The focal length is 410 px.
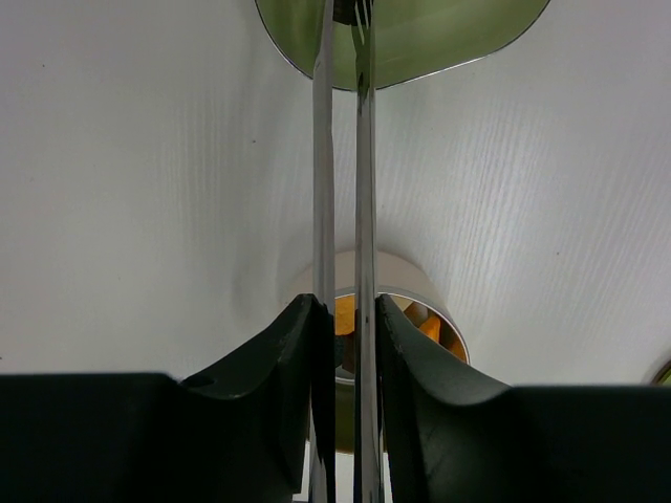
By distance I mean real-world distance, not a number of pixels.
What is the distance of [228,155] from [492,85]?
15.9 cm

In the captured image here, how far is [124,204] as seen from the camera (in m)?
0.254

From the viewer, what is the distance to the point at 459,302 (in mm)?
285

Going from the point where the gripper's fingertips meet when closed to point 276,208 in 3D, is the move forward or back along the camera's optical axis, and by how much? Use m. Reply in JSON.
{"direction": "forward", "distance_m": 0.107}

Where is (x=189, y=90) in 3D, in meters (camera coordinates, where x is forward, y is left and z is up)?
(0.229, 0.085, 0.091)

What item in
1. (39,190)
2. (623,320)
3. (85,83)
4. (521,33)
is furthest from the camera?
(623,320)

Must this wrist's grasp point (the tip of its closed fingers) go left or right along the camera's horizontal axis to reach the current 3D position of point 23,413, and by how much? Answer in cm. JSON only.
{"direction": "left", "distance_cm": 2.6}

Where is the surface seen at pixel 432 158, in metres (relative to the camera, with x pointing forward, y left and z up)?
(0.247, -0.055, 0.056)

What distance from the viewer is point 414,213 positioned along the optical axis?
26.0 centimetres

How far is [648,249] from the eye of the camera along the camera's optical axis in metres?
0.273

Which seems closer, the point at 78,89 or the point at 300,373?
the point at 300,373

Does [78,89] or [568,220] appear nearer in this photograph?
[78,89]

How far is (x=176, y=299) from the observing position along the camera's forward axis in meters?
0.279

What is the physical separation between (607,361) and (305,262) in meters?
0.241

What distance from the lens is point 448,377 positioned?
7.8 cm

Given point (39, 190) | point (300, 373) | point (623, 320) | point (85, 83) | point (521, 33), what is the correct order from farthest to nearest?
point (623, 320)
point (39, 190)
point (85, 83)
point (521, 33)
point (300, 373)

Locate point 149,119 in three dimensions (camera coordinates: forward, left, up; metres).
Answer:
(0.235, 0.111, 0.076)

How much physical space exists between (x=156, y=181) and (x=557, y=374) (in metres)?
0.317

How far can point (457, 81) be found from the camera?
23.1 centimetres

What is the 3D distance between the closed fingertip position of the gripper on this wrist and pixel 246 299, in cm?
14.7

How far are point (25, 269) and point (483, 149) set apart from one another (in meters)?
0.305

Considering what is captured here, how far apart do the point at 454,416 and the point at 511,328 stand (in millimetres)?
277

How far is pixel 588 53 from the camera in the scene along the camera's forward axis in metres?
0.227

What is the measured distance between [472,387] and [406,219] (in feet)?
0.643

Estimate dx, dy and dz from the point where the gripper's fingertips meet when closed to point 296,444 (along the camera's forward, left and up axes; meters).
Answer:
(-0.055, 0.011, -0.026)

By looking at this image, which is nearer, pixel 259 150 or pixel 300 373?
pixel 300 373

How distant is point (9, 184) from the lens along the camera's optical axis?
247 millimetres
